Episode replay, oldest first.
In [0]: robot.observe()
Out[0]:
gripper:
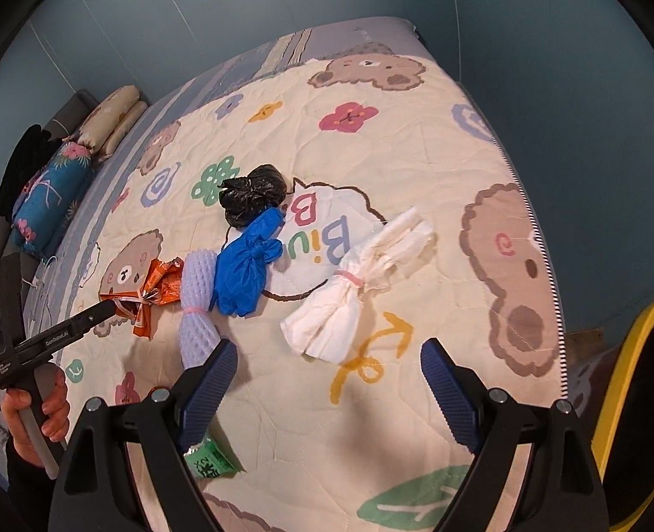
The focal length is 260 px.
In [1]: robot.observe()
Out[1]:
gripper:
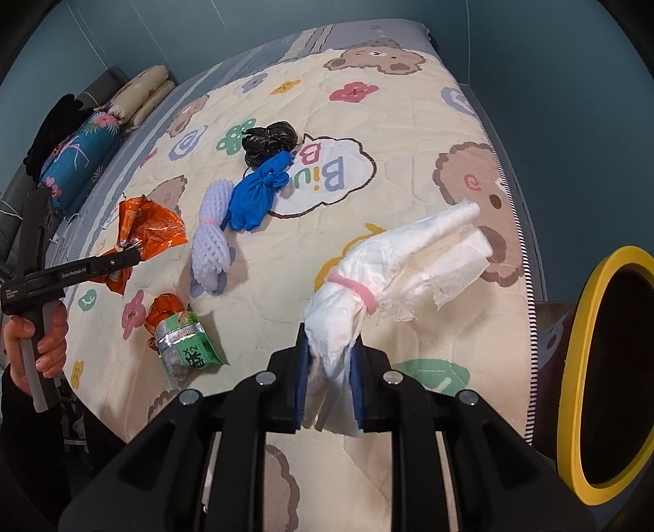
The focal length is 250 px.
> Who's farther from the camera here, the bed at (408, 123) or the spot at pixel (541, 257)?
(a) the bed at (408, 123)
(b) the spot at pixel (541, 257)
b
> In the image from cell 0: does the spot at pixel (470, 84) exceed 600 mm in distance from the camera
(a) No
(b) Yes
b
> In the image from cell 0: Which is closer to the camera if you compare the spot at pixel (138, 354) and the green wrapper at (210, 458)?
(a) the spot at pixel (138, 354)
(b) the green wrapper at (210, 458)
b
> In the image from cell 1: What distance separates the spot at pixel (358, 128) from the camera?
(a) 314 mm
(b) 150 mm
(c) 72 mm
a
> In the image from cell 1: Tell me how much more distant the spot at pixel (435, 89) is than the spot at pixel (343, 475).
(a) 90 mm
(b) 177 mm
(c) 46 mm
b
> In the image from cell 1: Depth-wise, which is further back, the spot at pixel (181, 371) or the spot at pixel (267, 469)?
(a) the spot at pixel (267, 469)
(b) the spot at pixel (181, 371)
b
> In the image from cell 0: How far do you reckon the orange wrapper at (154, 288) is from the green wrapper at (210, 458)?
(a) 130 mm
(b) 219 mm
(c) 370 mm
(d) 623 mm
b
